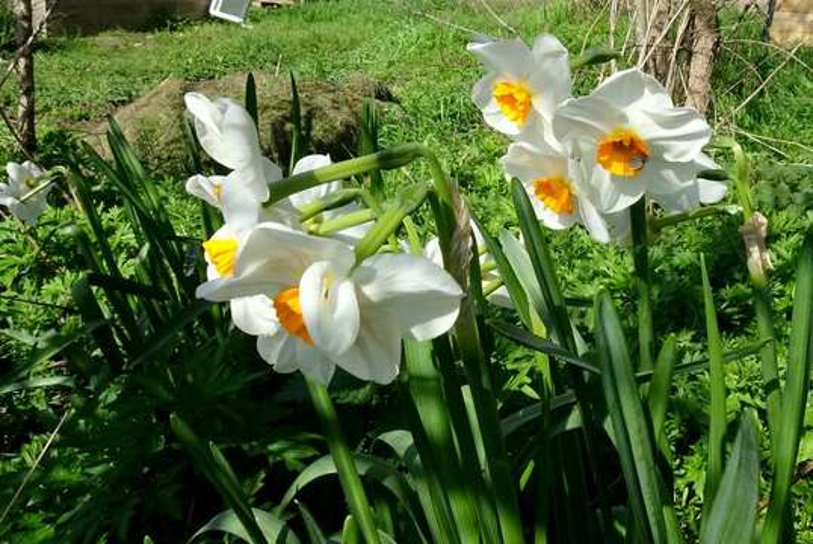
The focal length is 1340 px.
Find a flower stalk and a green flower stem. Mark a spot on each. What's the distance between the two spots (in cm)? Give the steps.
Flower stalk: pixel (642, 283), depth ≈ 39.5 cm
Green flower stem: pixel (759, 296), depth ≈ 39.3 cm
Difference across the image ≈ 3.4 cm
Depth difference = 39.5 - 39.3 = 0.2 cm
Distance = √(difference across the image² + depth difference²) = √(3.4² + 0.2²) = 3.4 cm
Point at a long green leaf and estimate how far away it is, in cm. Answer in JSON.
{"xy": [715, 392], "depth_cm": 38.9}
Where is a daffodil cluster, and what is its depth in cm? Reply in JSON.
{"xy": [304, 266], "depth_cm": 31.6}
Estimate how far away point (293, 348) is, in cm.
33.6
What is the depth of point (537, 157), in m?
0.375
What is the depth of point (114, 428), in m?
0.491
